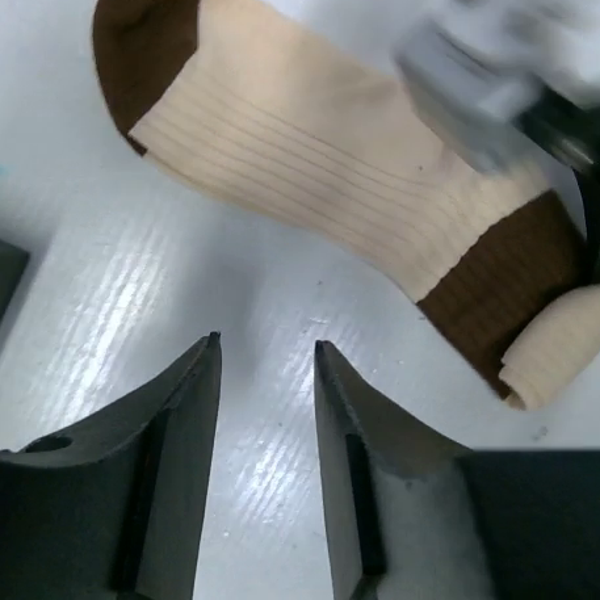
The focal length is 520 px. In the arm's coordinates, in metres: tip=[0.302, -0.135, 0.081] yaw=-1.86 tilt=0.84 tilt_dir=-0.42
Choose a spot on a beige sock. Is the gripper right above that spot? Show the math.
Beige sock: pixel (267, 120)
Going straight down, the gripper lands at: (249, 321)
Offset right in the image ≈ 0.007 m
Offset up in the image ≈ 0.086 m
Image right, in the arm's axes = (cos(yaw), sin(yaw)) = (cos(-1.86), sin(-1.86)) = (-0.285, -0.958)
Image up, in the arm's axes = (-sin(yaw), cos(yaw)) = (0.958, -0.285)
Move = offset right · image right + offset up · image up = 0.007 · (-0.285, -0.958) + 0.086 · (0.958, -0.285) = (0.080, -0.031) m
Goal = tip + move = (0.302, -0.135) + (0.080, -0.031) = (0.382, -0.166) m
Length of the move = √(0.080² + (-0.031)²) = 0.086 m
Lined up (within 0.02 m)? 0.086 ≥ 0.02, so no
